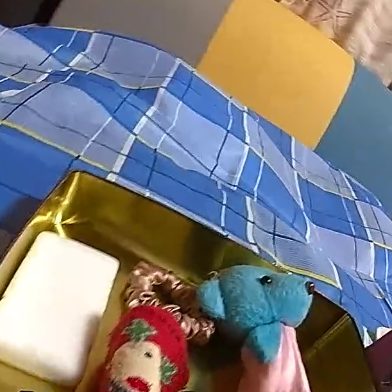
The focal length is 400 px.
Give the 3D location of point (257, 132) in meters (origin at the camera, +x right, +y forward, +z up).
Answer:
(0.125, 0.791, 0.132)

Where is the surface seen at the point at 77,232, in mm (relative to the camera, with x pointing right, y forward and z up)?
(-90, 292, -27)

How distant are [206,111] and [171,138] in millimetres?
130

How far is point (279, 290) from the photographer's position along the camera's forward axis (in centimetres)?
25.5

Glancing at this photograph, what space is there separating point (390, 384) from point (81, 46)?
0.73 m

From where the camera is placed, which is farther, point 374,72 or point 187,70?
point 374,72

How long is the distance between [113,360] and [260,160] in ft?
1.86

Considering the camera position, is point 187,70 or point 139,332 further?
point 187,70

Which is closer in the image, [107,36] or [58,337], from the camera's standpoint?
[58,337]

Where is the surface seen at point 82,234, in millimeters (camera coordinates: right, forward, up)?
(-87, 293, -28)

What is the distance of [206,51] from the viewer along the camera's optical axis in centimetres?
95.3

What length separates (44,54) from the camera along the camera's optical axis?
62.2 centimetres

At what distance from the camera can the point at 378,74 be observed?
1.19m

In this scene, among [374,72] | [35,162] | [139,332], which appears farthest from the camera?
[374,72]

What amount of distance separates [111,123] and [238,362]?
35.7cm

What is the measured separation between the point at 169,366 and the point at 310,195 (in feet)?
2.35

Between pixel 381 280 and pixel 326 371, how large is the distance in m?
0.47

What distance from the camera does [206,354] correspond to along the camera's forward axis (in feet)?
0.85

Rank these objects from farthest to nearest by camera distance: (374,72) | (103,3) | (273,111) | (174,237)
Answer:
(374,72)
(273,111)
(103,3)
(174,237)

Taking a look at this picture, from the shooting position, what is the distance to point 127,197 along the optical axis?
29.1 cm

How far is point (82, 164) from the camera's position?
38.6 cm

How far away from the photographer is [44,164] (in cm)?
35.3

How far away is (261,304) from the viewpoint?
24.9 cm
